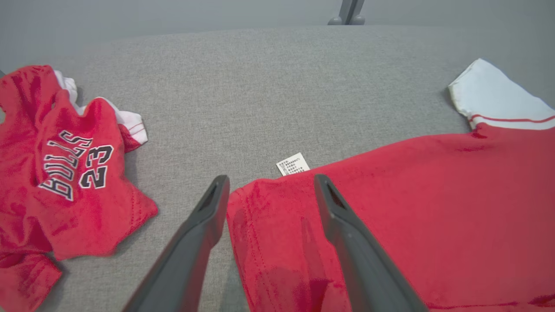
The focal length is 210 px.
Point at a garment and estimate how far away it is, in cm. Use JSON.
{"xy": [448, 193], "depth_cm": 17.9}
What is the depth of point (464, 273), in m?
0.149
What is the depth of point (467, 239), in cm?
16.1
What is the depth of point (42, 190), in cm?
14.1
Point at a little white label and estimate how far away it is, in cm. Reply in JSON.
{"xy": [293, 165], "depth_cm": 19.3}
